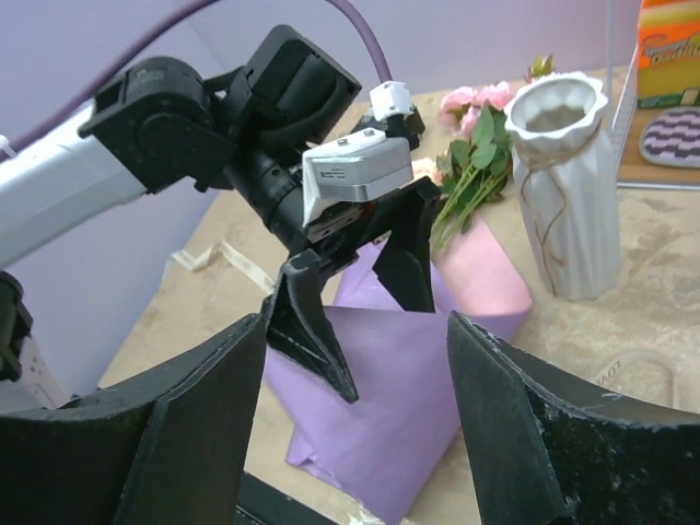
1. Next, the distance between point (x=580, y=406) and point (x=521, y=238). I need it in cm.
51.1 centimeters
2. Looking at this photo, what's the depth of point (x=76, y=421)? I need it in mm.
51 millimeters
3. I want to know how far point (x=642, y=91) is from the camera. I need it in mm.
524 millimeters
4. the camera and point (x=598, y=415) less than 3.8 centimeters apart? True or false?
false
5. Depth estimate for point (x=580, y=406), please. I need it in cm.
6.8 centimeters
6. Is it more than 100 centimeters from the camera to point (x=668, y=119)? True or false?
false
